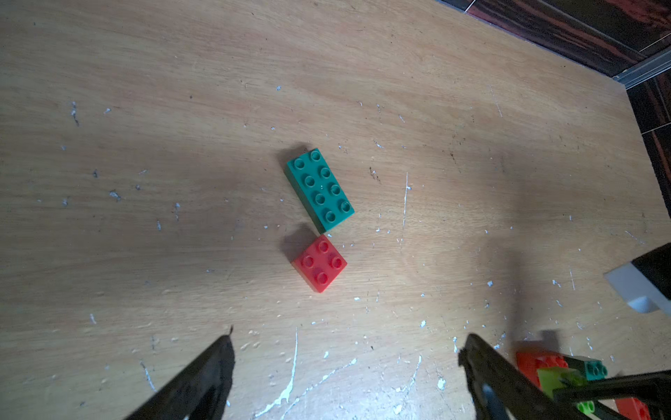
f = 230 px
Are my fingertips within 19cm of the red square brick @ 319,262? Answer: yes
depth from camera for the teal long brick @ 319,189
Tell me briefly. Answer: The teal long brick @ 319,189 sits about 20.4cm away.
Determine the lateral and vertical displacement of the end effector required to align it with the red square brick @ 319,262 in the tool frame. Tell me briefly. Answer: Move 1.7cm to the left and 3.2cm down.
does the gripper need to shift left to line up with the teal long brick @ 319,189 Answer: yes
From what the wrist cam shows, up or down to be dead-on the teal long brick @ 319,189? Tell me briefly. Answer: Up from the camera's view.
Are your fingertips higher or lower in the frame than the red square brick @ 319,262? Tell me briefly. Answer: In the frame, the fingertips appear lower than the red square brick @ 319,262.
